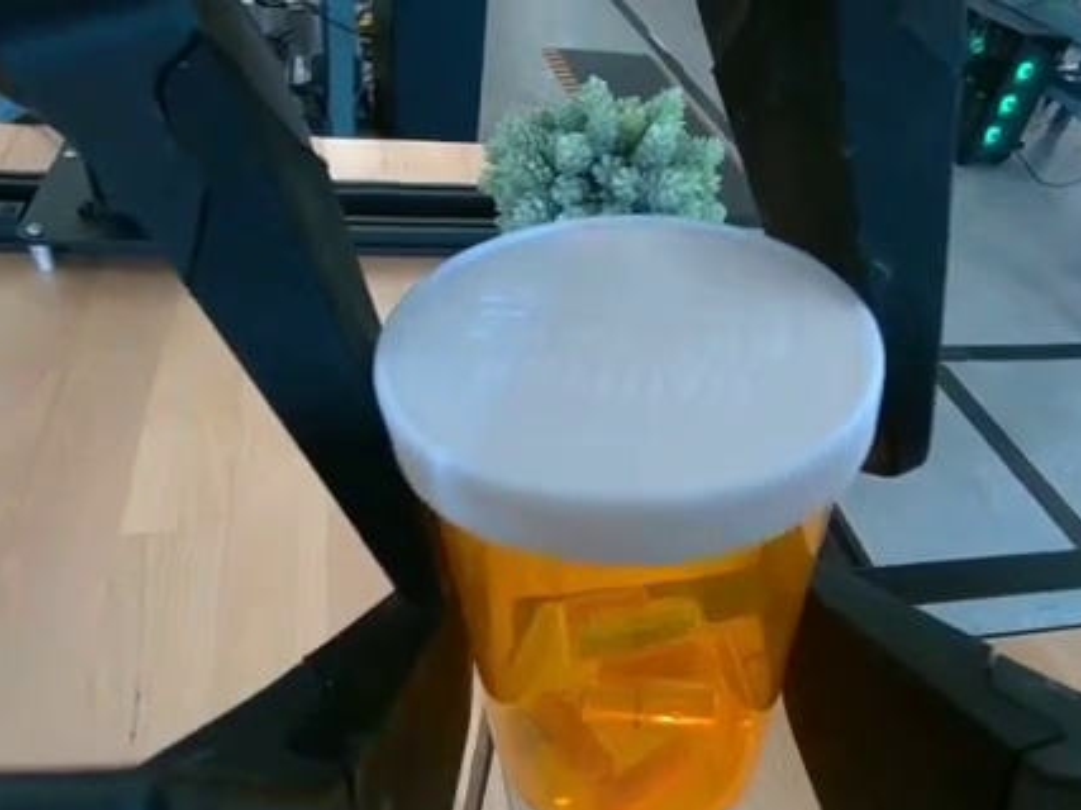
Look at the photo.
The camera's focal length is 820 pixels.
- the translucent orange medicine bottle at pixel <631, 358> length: 7.0 cm
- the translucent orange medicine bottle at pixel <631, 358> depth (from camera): 8.2 cm
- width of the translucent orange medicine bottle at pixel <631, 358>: 4.4 cm
